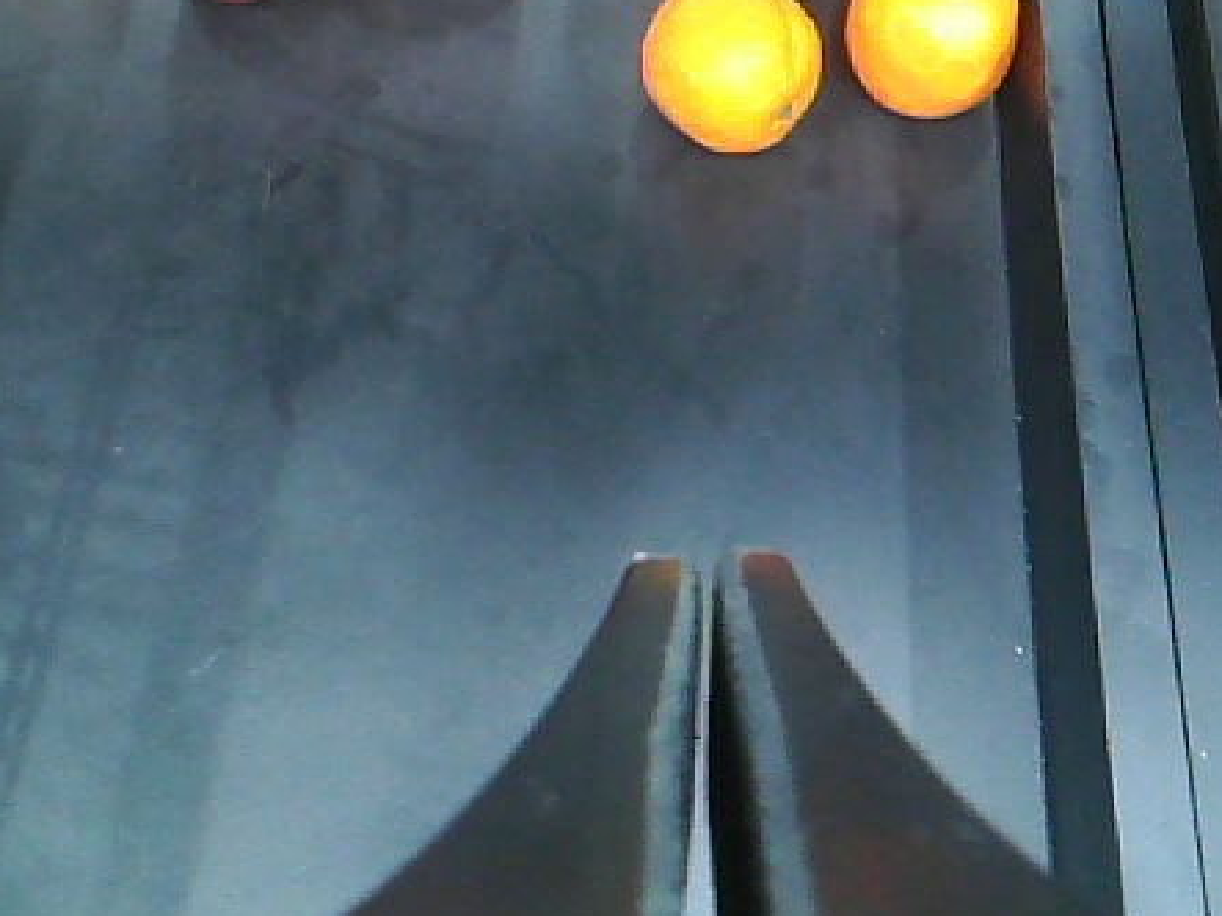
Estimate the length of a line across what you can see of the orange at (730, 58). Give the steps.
Physical span ≈ 7.2 cm
Edges: (663, 5), (801, 115)
Apparent span = √((801 − 663)² + (115 − 5)²) = 176 px
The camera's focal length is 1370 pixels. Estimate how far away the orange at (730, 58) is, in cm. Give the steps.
Depth = focal length × physical span / apparent span = 1370 × 7.2 / 176 = 56.0 cm
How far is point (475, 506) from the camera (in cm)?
52.1
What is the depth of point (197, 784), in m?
0.47
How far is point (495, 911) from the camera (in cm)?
6.7
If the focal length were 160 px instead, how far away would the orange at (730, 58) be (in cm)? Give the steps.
Depth = focal length × physical span / apparent span = 160 × 7.2 / 176 = 6.5 cm
